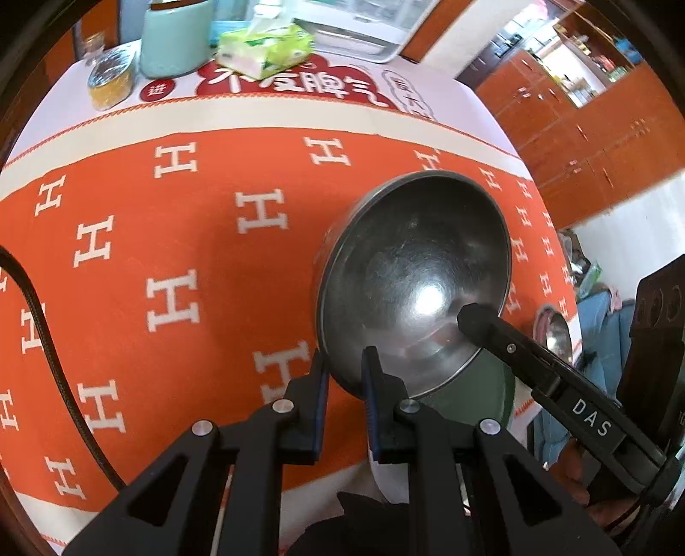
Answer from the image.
Q: The steel bowl @ x=413, y=273 is less than 300 mm from camera, true? Reply YES or NO.
A: YES
Q: Depth to pixel x=371, y=372, please. I need it in mm. A rough figure will do.
A: around 99 mm
Q: What's the distance from my viewpoint to pixel x=223, y=315, in mm? A rough figure will do.
A: around 200 mm
Q: Pixel x=371, y=372 to the steel bowl @ x=413, y=273, how far, in mm? A rough figure will do.
A: around 66 mm
Q: How far away does pixel x=534, y=306 sit from the point where this was shot, in mm? A rough figure will do.
A: around 383 mm
